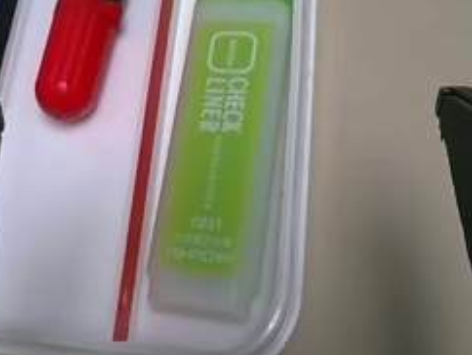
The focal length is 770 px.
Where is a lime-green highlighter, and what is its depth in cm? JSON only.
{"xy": [209, 238], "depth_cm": 16.8}
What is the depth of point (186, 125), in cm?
18.2
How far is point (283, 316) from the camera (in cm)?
16.7
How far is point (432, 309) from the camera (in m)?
0.164
